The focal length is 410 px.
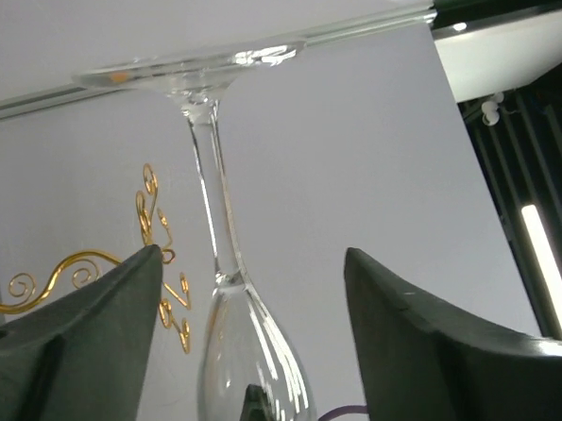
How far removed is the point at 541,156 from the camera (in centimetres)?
215.9

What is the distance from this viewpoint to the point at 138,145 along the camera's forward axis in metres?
0.792

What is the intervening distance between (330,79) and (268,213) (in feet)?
1.000

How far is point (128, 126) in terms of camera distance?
79.7cm

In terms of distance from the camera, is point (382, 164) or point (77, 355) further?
point (382, 164)

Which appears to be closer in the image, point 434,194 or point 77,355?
point 77,355

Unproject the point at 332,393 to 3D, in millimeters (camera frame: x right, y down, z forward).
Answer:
(92, 329, 739)

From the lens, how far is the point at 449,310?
9.3 cm

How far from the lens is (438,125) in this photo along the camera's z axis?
83.8 cm

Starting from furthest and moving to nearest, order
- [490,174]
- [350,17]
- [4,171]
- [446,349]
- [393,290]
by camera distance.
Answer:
[490,174] > [350,17] > [4,171] > [393,290] > [446,349]

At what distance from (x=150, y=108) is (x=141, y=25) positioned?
6.84 inches

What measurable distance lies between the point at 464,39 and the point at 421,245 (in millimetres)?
913

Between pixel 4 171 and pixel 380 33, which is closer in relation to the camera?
pixel 4 171

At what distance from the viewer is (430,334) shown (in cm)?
7.9

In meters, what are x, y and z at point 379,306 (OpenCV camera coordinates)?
(0.026, 0.025, 0.109)

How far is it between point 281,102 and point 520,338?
788 millimetres

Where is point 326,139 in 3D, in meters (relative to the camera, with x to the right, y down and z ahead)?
(0.089, -0.142, 0.818)

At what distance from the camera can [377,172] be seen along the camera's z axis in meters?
0.814

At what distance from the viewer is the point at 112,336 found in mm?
96

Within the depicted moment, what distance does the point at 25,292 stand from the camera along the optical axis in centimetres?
72.1

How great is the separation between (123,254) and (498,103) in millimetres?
2326

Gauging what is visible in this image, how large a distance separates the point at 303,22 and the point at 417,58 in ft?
0.821

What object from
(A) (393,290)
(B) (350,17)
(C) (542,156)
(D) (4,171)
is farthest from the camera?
(C) (542,156)
